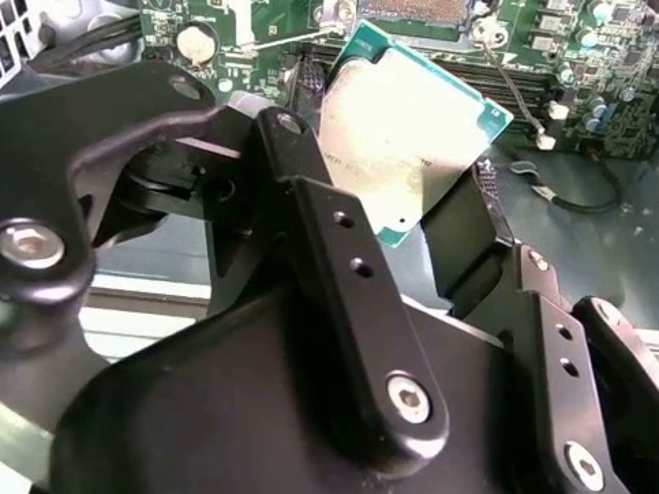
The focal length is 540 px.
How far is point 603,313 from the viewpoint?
122 millimetres

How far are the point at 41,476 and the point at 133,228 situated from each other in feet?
0.171

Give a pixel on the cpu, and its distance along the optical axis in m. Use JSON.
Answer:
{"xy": [412, 138], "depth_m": 0.145}

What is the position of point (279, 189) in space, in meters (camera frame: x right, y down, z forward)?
(-0.009, -0.010, 0.099)

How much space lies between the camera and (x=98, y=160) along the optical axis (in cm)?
8.3

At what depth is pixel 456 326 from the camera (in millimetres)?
97

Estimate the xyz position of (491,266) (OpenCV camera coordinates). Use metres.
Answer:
(0.040, 0.005, 0.132)

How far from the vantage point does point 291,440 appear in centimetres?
6.3

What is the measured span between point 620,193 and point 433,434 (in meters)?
0.278

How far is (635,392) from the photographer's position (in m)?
0.107

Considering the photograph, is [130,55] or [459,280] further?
[130,55]

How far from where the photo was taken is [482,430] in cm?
7.9

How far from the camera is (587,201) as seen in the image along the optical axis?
0.299 meters

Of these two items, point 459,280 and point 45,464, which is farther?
point 459,280

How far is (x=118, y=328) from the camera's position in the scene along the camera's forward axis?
0.748 ft

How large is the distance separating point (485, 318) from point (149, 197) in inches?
2.94

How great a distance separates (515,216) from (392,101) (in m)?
0.173

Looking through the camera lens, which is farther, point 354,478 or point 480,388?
point 480,388
